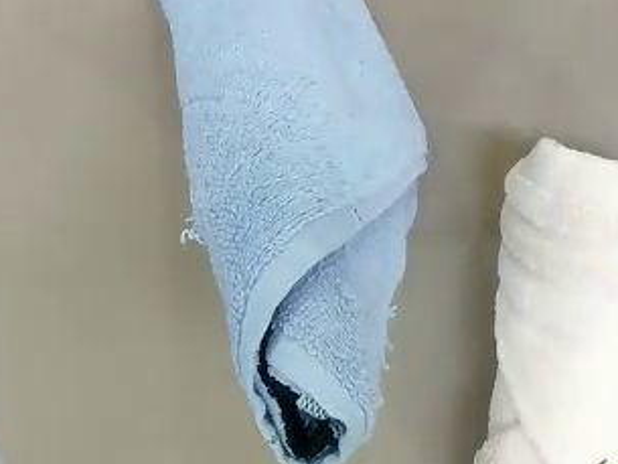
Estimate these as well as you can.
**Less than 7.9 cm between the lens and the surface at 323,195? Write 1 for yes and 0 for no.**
0

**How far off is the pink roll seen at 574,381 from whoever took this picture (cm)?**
28.0 cm.

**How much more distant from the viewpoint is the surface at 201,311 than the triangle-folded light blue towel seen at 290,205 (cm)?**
17.7 cm.

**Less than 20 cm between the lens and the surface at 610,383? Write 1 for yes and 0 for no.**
0

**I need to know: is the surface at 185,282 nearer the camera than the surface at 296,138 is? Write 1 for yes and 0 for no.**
0

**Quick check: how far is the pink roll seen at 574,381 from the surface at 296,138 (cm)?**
16.1 cm.

